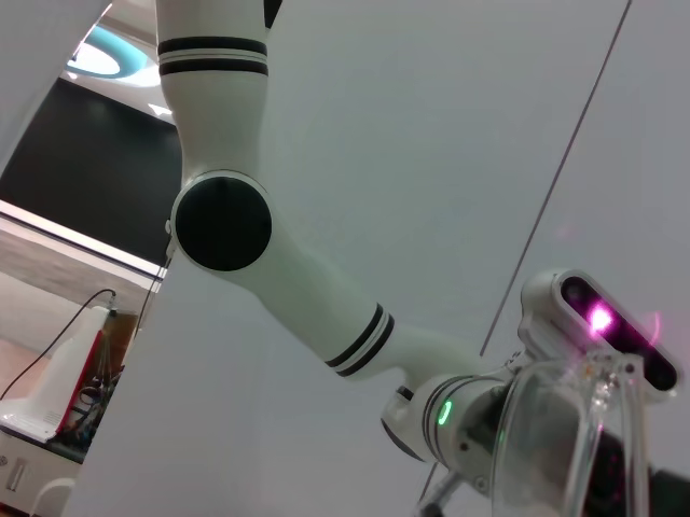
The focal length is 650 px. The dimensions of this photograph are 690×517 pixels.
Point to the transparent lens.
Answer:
[561, 442]

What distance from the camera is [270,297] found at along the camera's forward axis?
41.2 centimetres

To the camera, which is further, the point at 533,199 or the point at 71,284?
the point at 71,284

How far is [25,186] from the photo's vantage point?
5332mm

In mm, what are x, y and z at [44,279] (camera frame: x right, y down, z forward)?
(-2732, 166, 5862)

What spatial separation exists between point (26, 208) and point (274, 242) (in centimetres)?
556.9

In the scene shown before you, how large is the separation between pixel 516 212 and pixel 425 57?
0.214 metres

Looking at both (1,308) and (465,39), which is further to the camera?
(1,308)

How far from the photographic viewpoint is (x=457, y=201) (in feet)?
2.540

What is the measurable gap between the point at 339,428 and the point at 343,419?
11 millimetres

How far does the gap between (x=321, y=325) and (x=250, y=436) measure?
15.75 inches

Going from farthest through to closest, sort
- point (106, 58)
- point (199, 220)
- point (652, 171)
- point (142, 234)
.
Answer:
point (142, 234) → point (106, 58) → point (652, 171) → point (199, 220)

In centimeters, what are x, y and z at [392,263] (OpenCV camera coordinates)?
(4.9, 0.3, 77.4)

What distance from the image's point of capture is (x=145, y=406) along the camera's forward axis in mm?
782

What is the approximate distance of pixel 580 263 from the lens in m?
0.768

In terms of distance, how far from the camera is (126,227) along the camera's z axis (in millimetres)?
5320

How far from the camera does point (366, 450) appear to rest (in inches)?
30.21

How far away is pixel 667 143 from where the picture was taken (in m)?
0.772
